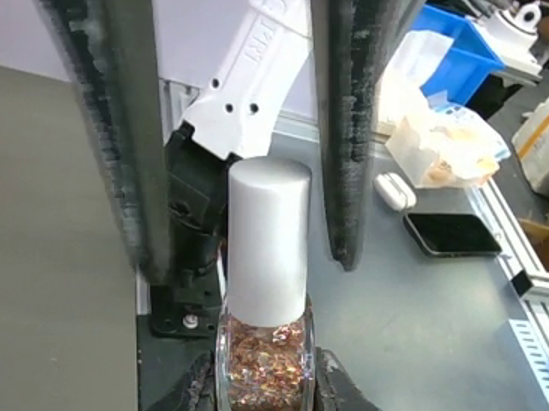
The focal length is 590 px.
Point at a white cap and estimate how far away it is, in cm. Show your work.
Location: (266, 288)
Edges: (267, 326), (269, 158)
Apparent span = sqrt((269 - 267)^2 + (326 - 158)^2) = 168 px
Actual span: about 3.3 cm
Distance = focal length * actual span / apparent span = 590 * 3.3 / 168 = 11.6 cm
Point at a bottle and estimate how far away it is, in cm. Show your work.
Location: (266, 332)
Edges: (221, 317), (311, 317)
Apparent span = 311 - 221 = 90 px
Actual span: about 1.9 cm
Distance = focal length * actual span / apparent span = 590 * 1.9 / 90 = 12.5 cm
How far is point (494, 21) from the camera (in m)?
1.282
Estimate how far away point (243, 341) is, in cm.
11.8
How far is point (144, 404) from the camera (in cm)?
47.4
